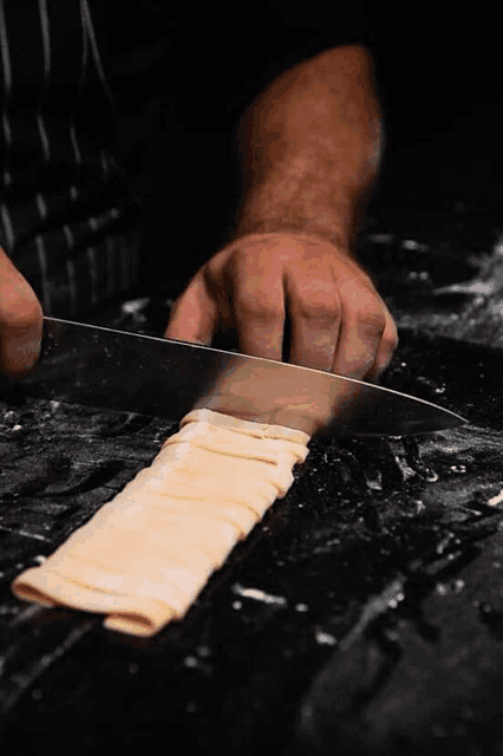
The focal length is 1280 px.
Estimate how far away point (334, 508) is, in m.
0.583
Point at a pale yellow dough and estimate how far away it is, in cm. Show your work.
Position in the image: (170, 523)
Opposite edges: (43, 604), (291, 429)
Size in the image = sqrt((291 - 43)^2 + (604 - 429)^2) = 304 px
Physical size: about 13.0 cm
Depth = focal length * physical size / size in the image = 1280 * 13.0 / 304 = 54.7 cm
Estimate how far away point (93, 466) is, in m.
0.612
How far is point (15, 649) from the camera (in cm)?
50.8
